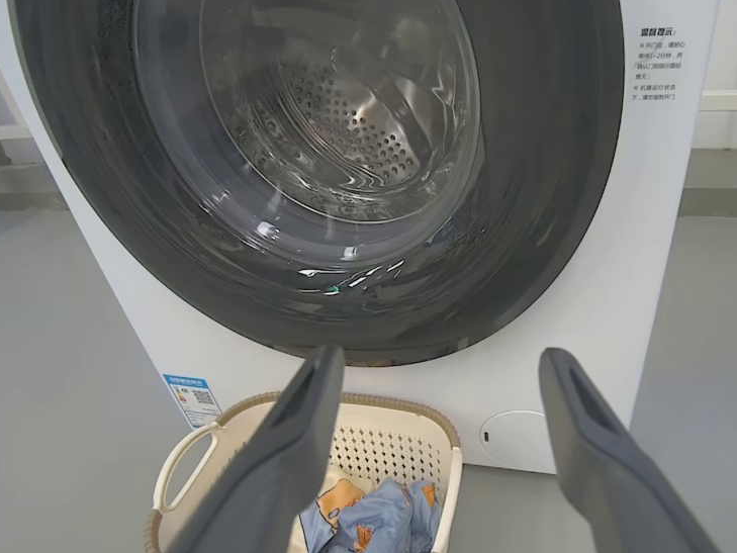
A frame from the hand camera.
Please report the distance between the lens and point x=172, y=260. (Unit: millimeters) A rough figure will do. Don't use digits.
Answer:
Five hundred two millimetres
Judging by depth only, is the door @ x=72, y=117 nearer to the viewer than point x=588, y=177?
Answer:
No
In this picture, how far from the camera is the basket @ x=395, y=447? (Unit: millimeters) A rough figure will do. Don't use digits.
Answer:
Five hundred seventy-eight millimetres
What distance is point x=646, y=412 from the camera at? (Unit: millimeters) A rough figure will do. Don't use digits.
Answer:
Six hundred thirty-six millimetres
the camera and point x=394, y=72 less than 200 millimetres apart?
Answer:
No
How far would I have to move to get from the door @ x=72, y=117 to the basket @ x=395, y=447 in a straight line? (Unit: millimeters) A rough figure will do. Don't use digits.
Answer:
Four hundred fifty-four millimetres
